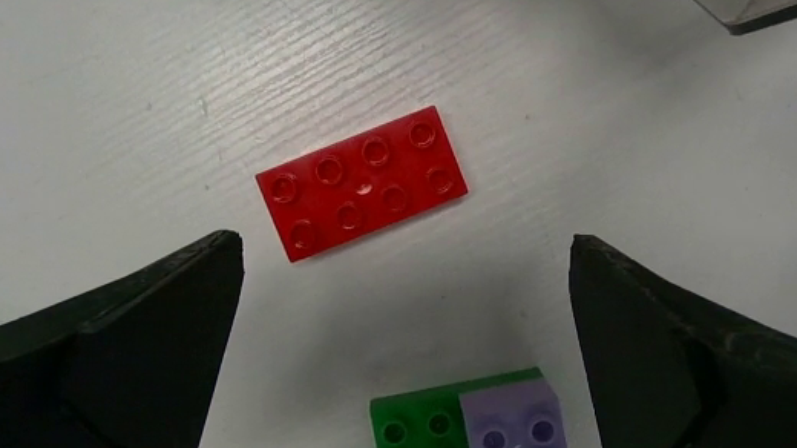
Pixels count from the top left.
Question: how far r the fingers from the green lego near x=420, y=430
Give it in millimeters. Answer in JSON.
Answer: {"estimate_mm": 95}

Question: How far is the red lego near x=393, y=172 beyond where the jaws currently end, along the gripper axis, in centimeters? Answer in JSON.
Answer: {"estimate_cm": 4.5}

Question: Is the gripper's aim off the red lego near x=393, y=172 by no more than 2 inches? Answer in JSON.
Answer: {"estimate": true}

